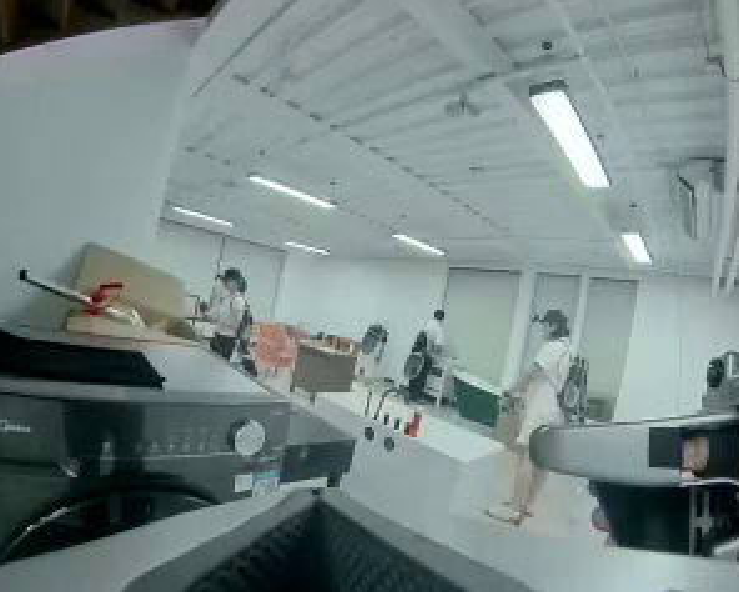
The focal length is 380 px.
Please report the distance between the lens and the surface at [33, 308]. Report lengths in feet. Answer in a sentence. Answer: I'd say 4.4 feet.
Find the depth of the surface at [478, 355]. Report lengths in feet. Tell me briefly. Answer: About 20.3 feet.
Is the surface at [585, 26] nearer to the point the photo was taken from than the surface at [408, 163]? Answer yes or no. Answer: Yes.
